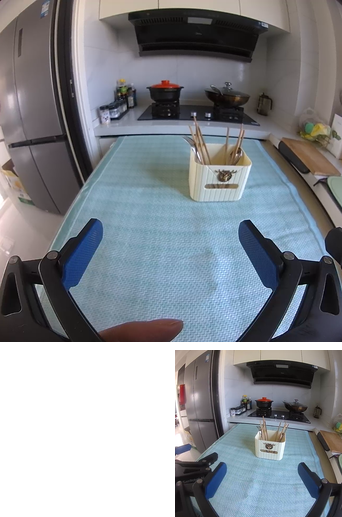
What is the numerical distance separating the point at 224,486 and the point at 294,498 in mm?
311

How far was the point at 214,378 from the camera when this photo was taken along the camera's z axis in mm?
740

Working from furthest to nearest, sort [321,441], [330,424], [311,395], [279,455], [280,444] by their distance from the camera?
[311,395]
[330,424]
[321,441]
[279,455]
[280,444]

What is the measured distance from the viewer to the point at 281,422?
843 mm

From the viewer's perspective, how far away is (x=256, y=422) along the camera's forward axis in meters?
0.93

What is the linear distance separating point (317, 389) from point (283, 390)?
1.908 ft

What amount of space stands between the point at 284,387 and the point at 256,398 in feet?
1.66

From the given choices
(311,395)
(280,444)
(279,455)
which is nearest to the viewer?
(280,444)

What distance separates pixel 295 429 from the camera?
0.82 metres

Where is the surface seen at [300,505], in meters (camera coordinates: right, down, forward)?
(0.164, 0.284, 0.218)

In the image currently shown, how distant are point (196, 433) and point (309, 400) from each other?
6.651 feet

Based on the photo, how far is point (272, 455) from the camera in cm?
46.2

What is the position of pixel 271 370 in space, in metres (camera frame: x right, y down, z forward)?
(0.163, -0.869, 0.941)

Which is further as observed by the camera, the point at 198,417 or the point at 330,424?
the point at 198,417

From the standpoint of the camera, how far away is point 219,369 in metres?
0.68

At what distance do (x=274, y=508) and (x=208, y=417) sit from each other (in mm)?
1202

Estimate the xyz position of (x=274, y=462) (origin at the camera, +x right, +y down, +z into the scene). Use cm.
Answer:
(9.1, 16.1, 46.1)

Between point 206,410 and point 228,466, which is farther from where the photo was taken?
point 206,410

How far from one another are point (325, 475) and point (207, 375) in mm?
1456

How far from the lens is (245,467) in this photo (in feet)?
1.42

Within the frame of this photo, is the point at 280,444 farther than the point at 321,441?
No

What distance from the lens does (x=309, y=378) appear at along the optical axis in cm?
85.8

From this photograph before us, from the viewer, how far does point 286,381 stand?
104.2cm
